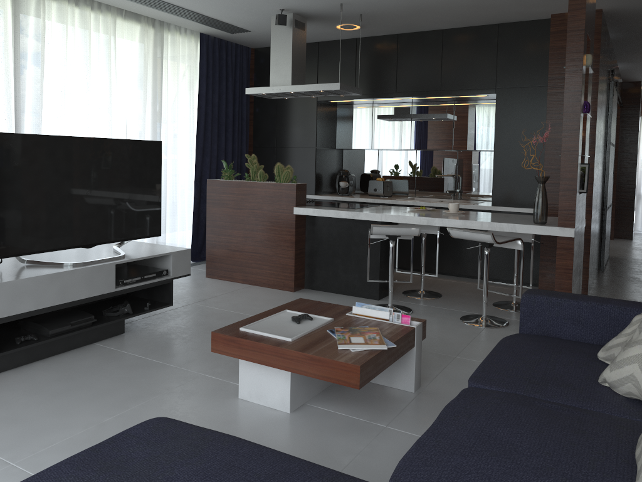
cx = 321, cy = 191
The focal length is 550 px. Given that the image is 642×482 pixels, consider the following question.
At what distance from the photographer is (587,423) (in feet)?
6.14

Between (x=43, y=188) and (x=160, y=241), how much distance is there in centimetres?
265

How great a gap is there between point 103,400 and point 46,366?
2.07 feet

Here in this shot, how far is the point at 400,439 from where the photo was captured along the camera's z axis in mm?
2358

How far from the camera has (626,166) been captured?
8985mm

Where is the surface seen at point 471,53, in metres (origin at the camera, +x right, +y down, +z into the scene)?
(1.51, -1.38, 5.56)

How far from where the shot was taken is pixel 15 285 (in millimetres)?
2956

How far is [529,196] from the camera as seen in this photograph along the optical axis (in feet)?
17.5

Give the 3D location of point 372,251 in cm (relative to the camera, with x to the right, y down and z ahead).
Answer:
(44, 51, 471)

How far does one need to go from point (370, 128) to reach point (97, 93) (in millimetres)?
3094

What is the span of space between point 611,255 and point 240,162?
5.06m

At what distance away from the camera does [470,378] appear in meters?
2.30

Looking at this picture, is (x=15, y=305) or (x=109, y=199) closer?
(x=15, y=305)

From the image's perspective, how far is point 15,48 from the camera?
4440mm

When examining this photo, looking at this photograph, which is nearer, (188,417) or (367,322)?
(188,417)

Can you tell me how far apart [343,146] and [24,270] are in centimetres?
430

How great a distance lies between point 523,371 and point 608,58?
4.62m

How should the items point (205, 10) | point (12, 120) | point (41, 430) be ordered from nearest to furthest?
1. point (41, 430)
2. point (12, 120)
3. point (205, 10)

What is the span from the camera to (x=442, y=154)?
6437 millimetres

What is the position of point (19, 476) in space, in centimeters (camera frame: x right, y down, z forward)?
(-111, 104, 203)

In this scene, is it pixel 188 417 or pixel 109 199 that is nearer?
pixel 188 417

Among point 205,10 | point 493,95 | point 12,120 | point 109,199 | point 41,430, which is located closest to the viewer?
point 41,430

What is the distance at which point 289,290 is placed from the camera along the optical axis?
195 inches
